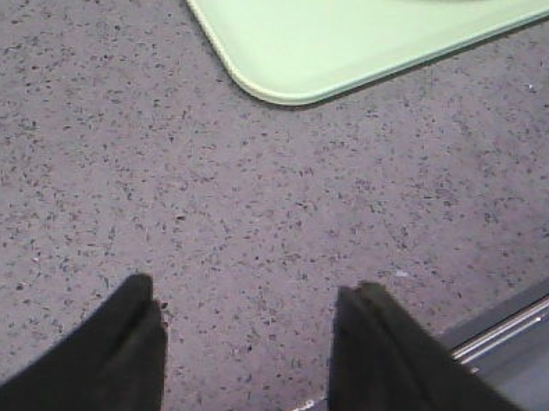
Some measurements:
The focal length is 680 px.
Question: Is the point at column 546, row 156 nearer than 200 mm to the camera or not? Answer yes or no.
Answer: No

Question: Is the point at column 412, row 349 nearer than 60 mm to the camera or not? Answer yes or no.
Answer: No

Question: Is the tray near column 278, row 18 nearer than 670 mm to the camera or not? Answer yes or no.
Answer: Yes

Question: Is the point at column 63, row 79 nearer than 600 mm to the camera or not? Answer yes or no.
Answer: Yes

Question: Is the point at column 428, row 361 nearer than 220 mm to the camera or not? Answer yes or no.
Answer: Yes

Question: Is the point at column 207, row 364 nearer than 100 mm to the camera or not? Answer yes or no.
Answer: No

